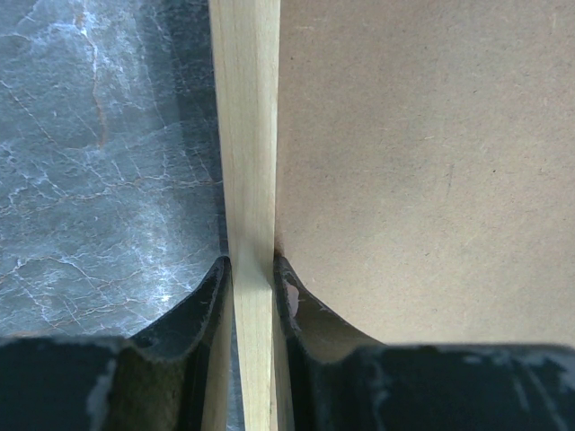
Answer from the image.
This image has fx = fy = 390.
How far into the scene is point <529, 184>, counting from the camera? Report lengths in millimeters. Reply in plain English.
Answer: The z-distance from the camera to point <529, 184> is 152 mm.
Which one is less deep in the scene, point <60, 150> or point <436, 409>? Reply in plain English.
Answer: Comparing how far point <60, 150> and point <436, 409> are from the camera, the nearer is point <436, 409>.
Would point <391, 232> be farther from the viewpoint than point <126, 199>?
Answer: yes
